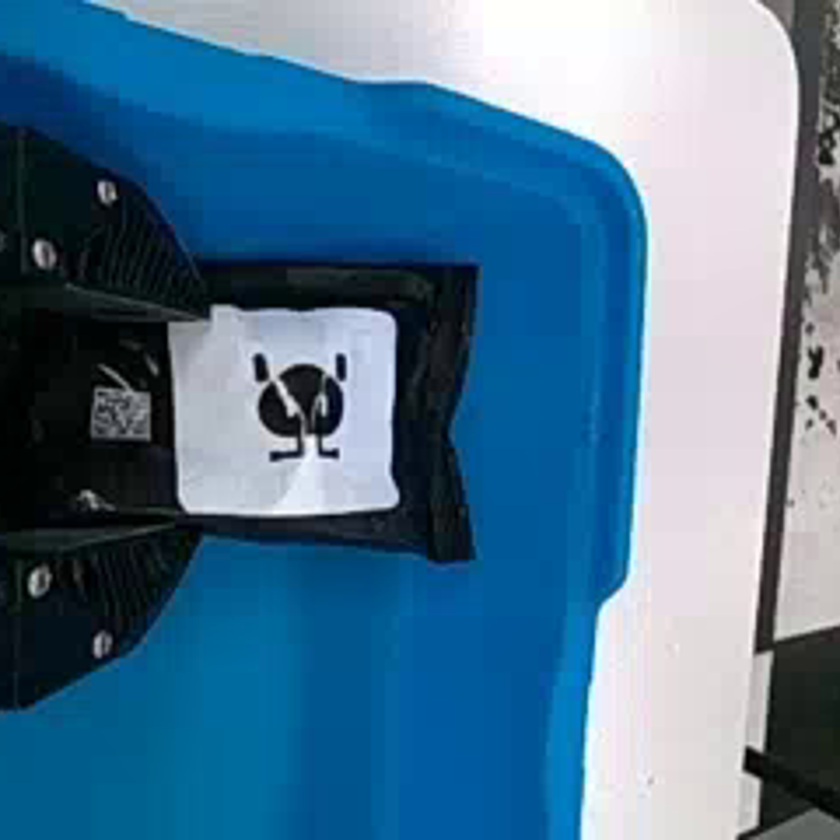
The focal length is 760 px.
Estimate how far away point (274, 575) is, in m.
0.24
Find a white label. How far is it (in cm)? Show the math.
Position in the image: (365, 330)
Endpoints: (173, 411), (393, 411)
Size in pixels = 393 − 173 = 220 px
True size ≈ 6.0 cm
Distance from the camera = focal length × true size ÷ size in pixels = 760 × 6.0 ÷ 220 = 20.7 cm
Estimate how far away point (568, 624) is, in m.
0.21
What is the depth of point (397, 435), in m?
0.22
